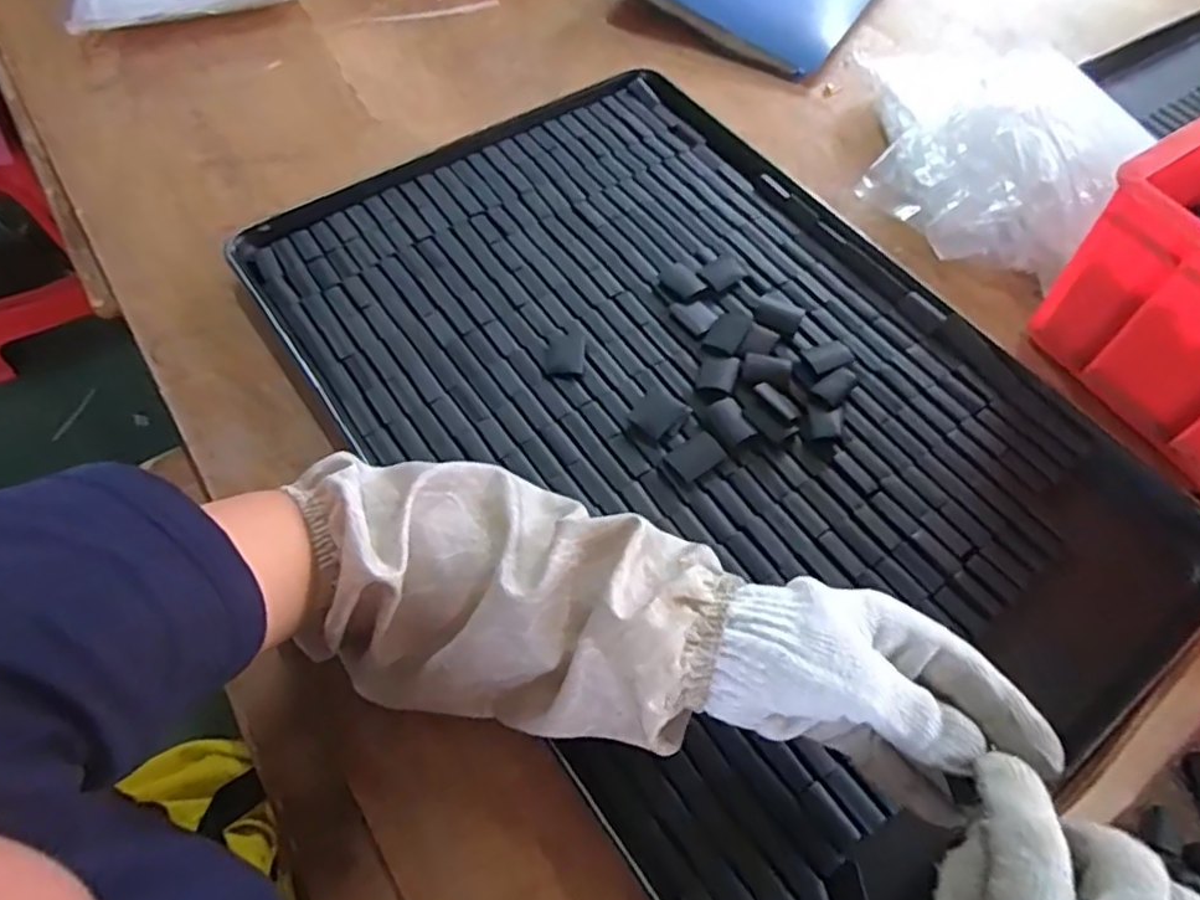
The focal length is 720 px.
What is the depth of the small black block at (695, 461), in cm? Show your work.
Edges: (671, 477), (717, 440)
Physical size: about 3.7 cm
Apparent size = sqrt((717 - 671)^2 + (477 - 440)^2) = 59 px
Depth = focal length * physical size / apparent size = 720 * 3.7 / 59 = 45.2 cm
